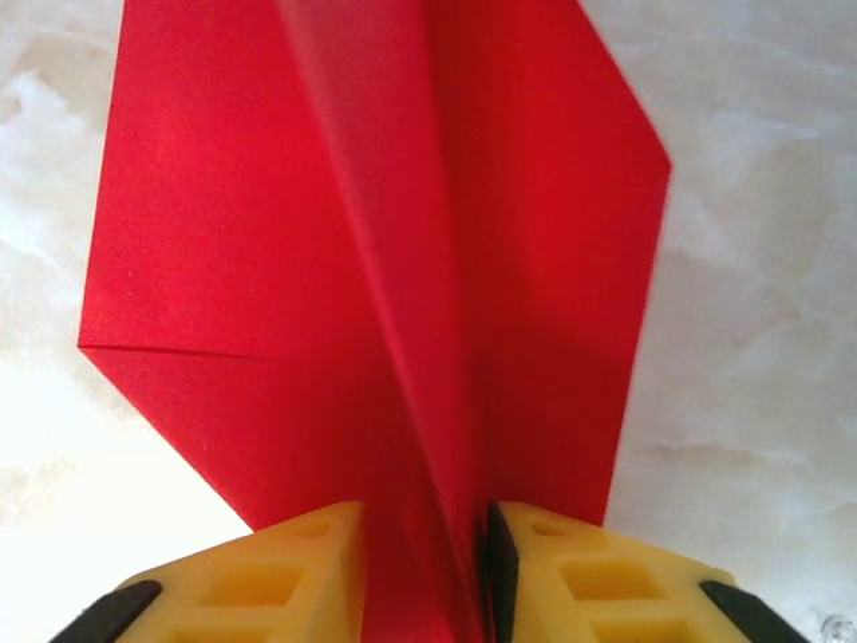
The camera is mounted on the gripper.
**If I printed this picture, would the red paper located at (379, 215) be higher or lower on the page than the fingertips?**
higher

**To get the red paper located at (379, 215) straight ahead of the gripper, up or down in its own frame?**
up

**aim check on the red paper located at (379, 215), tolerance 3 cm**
no

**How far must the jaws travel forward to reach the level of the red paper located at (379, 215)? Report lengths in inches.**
approximately 1.0 in

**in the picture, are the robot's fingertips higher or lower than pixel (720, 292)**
lower

